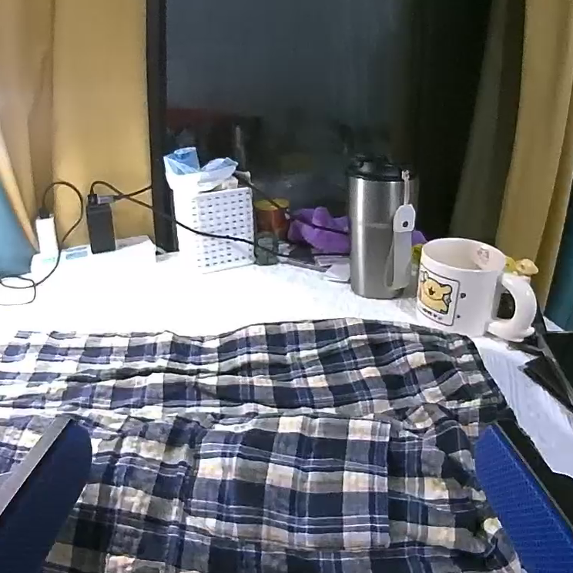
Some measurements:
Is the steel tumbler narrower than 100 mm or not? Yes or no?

Yes

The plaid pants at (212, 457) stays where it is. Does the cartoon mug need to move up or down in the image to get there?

Down

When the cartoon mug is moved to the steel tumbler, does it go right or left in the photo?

Left

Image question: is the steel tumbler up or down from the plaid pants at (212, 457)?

Up

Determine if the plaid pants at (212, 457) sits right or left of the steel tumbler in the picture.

Left

